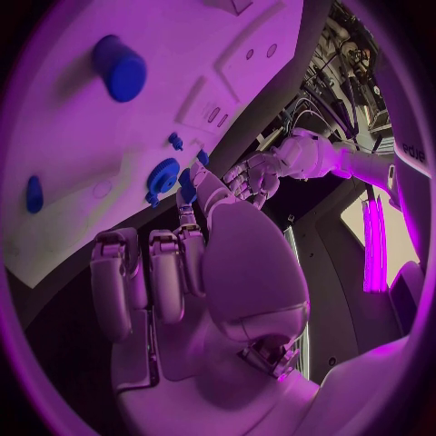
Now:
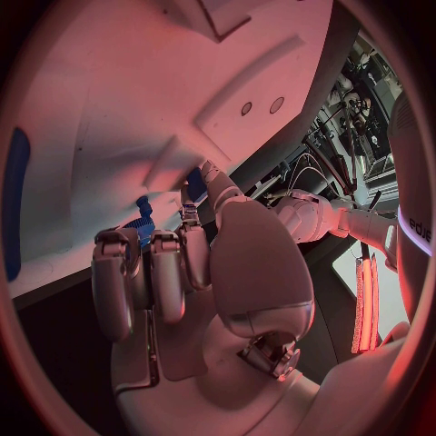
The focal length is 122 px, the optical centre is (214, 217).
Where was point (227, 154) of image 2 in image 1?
[237, 95]
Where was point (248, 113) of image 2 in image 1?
[251, 58]
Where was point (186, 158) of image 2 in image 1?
[209, 95]
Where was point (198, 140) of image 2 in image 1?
[217, 80]
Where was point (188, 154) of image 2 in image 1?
[210, 91]
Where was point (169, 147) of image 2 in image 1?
[198, 85]
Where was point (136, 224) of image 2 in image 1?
[166, 164]
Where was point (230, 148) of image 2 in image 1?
[239, 88]
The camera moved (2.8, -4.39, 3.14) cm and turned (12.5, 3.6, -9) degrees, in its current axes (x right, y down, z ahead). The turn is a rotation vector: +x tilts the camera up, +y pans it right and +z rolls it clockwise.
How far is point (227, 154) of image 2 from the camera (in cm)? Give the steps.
Same point in image 1: (237, 95)
Lens distortion: too large to triangulate
Depth by eye ≈ 14.9 cm
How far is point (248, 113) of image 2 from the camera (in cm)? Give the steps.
Same point in image 1: (251, 58)
Lens distortion: too large to triangulate
Depth by eye ≈ 10.0 cm
